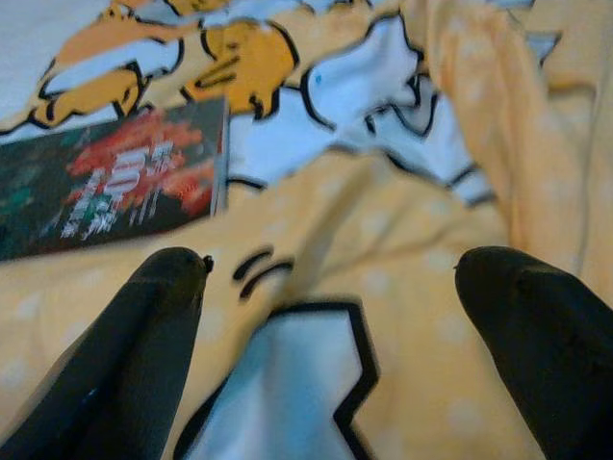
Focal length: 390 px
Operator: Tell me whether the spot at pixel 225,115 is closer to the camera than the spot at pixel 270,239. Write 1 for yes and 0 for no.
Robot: 0
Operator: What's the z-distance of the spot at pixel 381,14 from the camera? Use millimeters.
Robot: 282 mm
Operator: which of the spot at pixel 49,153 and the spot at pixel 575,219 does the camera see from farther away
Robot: The spot at pixel 49,153
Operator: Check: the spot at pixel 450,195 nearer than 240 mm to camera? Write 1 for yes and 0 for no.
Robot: 1
